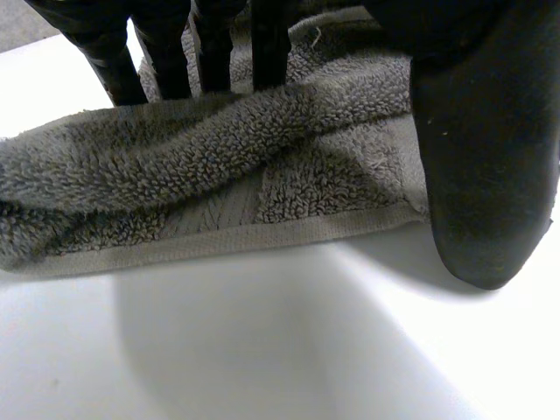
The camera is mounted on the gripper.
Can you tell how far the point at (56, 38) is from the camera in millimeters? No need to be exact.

495

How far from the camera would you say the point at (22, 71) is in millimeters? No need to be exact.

421

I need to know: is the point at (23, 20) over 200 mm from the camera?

yes

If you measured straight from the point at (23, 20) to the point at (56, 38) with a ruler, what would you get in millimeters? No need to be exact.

51

